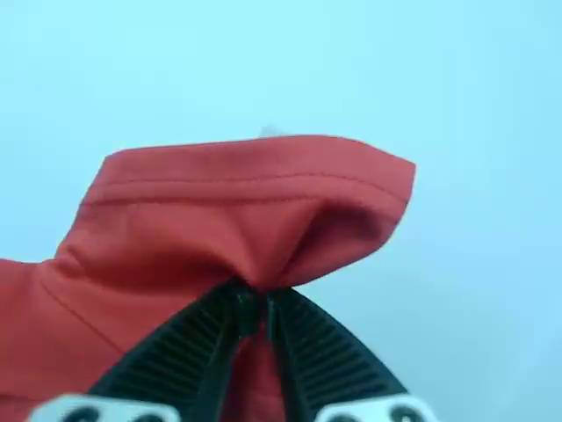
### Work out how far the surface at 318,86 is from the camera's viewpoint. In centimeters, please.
57.4 cm

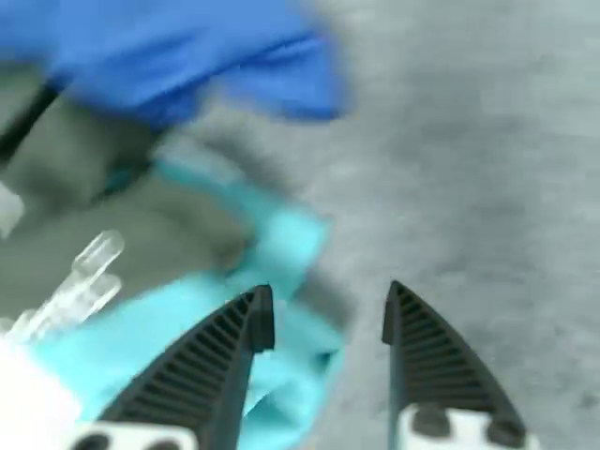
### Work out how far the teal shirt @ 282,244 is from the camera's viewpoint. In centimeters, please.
24.8 cm

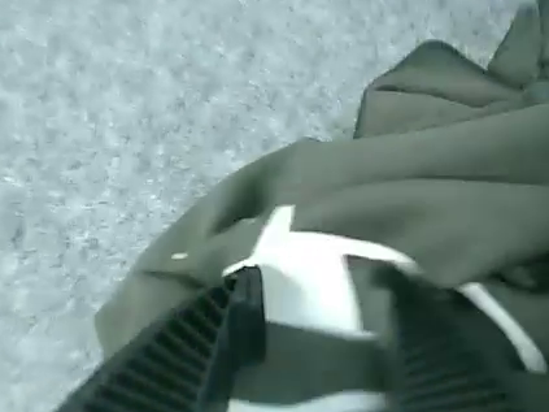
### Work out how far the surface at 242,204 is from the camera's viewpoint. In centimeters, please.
14.6 cm

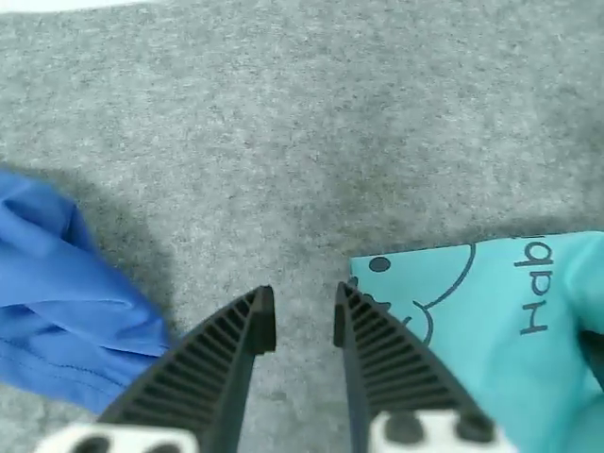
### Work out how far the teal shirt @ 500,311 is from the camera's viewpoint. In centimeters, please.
22.3 cm

